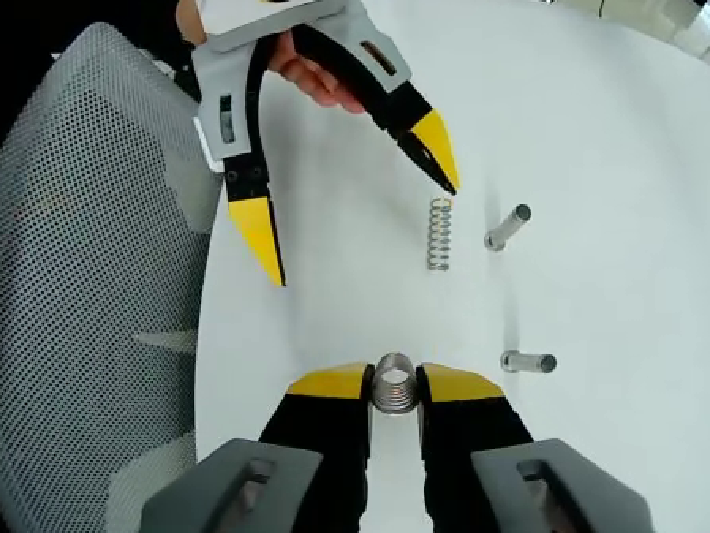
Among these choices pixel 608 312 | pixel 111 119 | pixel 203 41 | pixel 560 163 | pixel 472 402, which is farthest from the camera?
pixel 560 163

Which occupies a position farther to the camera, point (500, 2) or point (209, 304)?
point (500, 2)

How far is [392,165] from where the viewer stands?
270 mm

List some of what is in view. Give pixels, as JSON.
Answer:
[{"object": "spring", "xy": [396, 383]}]

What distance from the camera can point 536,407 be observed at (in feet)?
0.676

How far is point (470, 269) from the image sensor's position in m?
0.241

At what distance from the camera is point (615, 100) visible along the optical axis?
0.282 metres

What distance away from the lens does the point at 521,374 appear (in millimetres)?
215

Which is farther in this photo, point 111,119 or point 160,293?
point 160,293

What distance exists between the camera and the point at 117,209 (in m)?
0.206

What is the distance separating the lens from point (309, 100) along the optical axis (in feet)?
0.975

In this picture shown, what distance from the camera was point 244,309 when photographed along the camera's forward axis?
0.240 m

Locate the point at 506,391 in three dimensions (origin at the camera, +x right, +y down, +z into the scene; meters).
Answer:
(0.106, 0.092, 0.212)

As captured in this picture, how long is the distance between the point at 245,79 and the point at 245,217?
6.9 centimetres

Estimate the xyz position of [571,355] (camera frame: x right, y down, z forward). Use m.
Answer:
(0.165, 0.073, 0.216)

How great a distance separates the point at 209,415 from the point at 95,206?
0.562 ft

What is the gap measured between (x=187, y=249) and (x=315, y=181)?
128mm

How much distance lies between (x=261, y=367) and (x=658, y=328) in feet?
1.131
